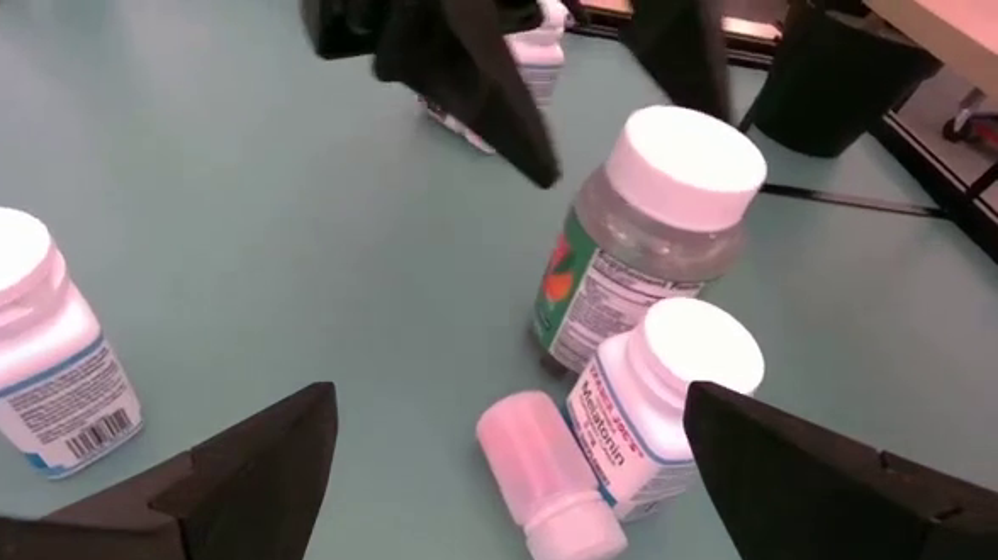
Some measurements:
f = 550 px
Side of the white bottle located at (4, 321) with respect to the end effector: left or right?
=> Left, I think.
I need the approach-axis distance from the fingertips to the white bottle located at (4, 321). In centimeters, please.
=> I'd say 3.7 centimeters.
